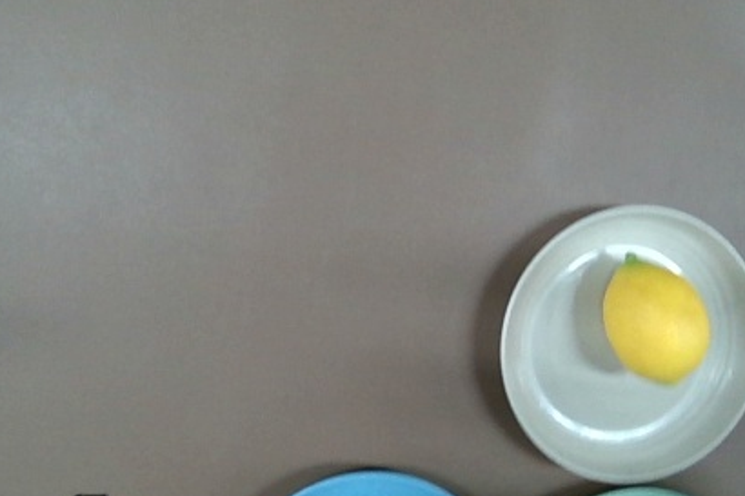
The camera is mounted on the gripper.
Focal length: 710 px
the lemon aperture needed: 7.4 centimetres
camera range to the lemon: 45.6 centimetres
